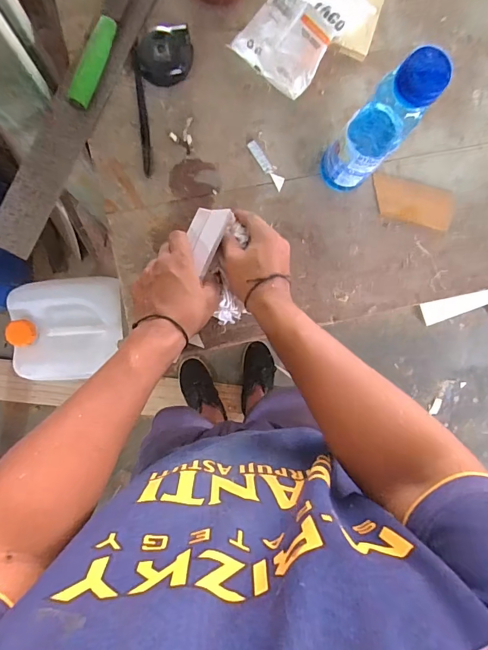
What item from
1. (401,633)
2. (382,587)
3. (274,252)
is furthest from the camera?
(274,252)

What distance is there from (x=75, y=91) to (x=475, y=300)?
133.8 centimetres

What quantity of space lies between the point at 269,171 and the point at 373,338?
101.7 centimetres

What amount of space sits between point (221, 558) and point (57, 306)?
822 millimetres

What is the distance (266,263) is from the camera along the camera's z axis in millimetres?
434

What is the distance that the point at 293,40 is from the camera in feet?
1.610

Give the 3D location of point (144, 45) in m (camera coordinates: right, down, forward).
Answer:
(-0.117, -0.329, 0.471)

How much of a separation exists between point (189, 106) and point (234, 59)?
0.280ft

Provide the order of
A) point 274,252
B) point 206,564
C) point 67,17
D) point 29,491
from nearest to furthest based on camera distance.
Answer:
point 206,564
point 29,491
point 274,252
point 67,17

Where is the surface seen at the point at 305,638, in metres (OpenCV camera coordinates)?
(0.026, 0.136, 0.173)

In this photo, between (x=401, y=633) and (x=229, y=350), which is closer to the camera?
(x=401, y=633)

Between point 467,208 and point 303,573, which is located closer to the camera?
point 303,573

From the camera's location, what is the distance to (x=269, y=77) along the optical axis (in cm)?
50.2

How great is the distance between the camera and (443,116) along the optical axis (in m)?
0.553

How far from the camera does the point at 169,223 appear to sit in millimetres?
518

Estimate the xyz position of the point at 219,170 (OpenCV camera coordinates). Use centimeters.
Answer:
(-3.1, -20.1, 51.9)

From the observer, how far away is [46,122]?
497mm

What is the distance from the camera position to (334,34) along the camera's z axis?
0.485m

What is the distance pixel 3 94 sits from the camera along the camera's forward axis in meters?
0.453

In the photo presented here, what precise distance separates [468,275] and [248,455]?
1.299ft

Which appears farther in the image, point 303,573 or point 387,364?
point 387,364

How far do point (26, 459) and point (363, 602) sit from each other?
0.234 meters

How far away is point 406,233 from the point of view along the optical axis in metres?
0.543
